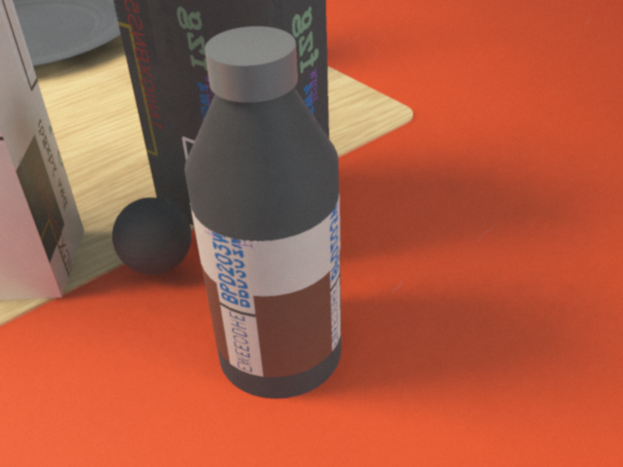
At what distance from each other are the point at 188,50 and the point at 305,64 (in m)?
0.054

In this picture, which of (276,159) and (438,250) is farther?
(438,250)

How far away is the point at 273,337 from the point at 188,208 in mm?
135

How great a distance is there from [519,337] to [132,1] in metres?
0.236

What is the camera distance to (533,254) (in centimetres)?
37.4

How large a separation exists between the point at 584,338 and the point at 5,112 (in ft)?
0.908

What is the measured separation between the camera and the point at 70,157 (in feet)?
1.508

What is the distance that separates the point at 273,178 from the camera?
23.9 centimetres

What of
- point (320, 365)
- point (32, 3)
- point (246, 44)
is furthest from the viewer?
point (32, 3)

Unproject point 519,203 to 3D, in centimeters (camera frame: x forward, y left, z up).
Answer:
(40.8, -12.0, 1.7)

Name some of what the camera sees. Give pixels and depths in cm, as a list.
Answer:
- ball (151, 235): 34.3 cm

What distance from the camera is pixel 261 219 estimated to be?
0.801 feet

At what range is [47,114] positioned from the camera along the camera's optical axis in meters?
0.350

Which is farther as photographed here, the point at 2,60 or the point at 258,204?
the point at 2,60

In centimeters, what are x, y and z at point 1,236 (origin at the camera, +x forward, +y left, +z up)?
(33.2, 14.5, -0.1)

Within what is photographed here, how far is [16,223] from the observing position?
327 mm

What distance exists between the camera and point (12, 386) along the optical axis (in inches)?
12.52

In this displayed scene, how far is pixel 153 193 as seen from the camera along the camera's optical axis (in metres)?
0.426
